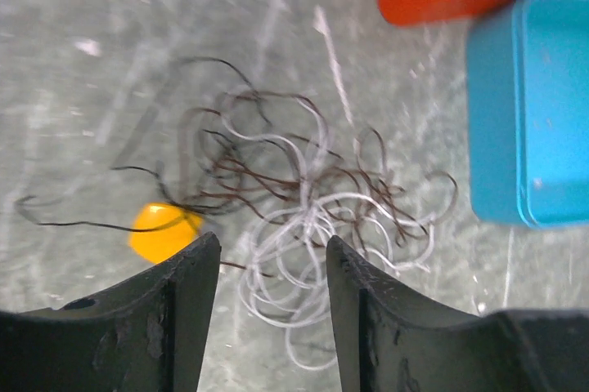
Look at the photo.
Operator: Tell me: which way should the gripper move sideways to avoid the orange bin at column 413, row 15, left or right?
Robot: left
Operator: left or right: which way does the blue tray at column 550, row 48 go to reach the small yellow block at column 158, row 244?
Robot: left
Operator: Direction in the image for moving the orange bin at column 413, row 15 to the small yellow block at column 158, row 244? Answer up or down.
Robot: down
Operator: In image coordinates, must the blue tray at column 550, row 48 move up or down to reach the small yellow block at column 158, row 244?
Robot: down
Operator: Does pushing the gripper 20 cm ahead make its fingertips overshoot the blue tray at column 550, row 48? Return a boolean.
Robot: false
